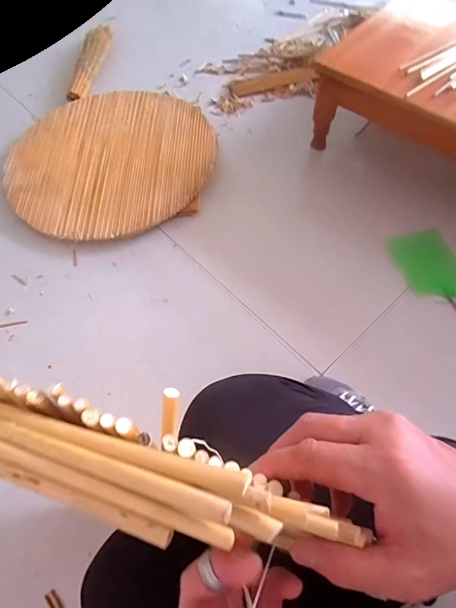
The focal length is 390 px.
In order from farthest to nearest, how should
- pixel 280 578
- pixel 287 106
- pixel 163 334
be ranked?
pixel 287 106
pixel 163 334
pixel 280 578

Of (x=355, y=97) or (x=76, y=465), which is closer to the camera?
(x=76, y=465)

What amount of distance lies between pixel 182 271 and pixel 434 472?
0.76 meters

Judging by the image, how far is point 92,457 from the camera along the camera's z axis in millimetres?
170

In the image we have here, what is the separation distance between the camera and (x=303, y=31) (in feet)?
4.39

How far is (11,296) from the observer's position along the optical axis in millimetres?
903

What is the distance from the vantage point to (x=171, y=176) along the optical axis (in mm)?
1023

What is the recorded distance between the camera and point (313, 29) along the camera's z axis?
1341 millimetres

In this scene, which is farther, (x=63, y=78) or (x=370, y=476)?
(x=63, y=78)

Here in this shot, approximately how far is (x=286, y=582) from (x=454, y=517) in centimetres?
9.6

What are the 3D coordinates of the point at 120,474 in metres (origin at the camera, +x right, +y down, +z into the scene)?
(-0.045, 0.071, 0.163)

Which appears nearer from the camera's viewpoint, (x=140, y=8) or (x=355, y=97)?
(x=355, y=97)

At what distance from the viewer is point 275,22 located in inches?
54.16

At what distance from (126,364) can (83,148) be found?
66.5cm

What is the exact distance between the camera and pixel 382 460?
0.622ft

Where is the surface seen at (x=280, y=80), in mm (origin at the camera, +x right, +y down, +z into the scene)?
(163, -699, 1217)

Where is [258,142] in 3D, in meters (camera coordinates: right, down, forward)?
(0.089, -0.469, 1.130)

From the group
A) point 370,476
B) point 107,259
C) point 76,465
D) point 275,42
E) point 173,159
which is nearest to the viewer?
point 76,465

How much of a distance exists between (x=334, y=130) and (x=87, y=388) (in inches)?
35.40

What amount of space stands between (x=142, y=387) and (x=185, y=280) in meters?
0.26

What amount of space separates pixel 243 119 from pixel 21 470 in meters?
1.17

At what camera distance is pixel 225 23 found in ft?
4.84

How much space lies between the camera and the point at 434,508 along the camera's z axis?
0.19 meters
